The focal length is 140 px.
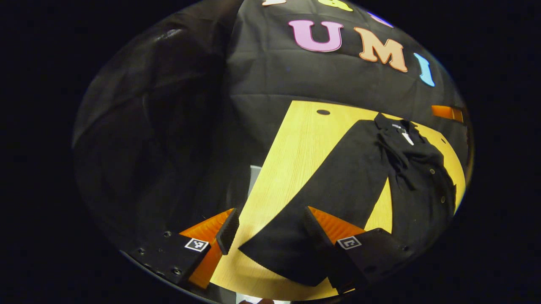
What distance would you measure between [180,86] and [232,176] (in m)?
0.661

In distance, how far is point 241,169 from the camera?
0.984 m

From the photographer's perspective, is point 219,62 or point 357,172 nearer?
point 357,172

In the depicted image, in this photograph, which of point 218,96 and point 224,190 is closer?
point 218,96

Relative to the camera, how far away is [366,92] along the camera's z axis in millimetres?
525

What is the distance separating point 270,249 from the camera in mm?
128

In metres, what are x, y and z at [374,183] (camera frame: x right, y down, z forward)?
(0.198, 0.065, 0.191)

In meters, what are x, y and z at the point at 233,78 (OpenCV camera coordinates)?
(-0.229, -0.523, 0.682)

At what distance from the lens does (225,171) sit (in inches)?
28.57

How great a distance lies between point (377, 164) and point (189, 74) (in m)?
0.647

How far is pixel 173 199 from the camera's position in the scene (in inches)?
12.42

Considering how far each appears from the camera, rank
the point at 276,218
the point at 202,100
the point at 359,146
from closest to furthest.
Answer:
the point at 276,218 < the point at 359,146 < the point at 202,100

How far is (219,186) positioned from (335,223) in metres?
0.654

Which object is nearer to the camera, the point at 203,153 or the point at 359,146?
the point at 359,146

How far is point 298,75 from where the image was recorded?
603 millimetres

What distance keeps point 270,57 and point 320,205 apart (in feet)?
2.639

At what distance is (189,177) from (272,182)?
361 millimetres

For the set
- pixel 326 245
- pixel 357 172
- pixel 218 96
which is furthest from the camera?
pixel 218 96

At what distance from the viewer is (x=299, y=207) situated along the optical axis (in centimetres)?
18.1

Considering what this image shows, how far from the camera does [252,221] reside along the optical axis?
0.553ft

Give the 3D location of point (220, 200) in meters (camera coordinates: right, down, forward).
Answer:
(-0.268, 0.285, 0.646)

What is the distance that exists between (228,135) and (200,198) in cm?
44.6

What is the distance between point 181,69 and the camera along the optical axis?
28.3cm
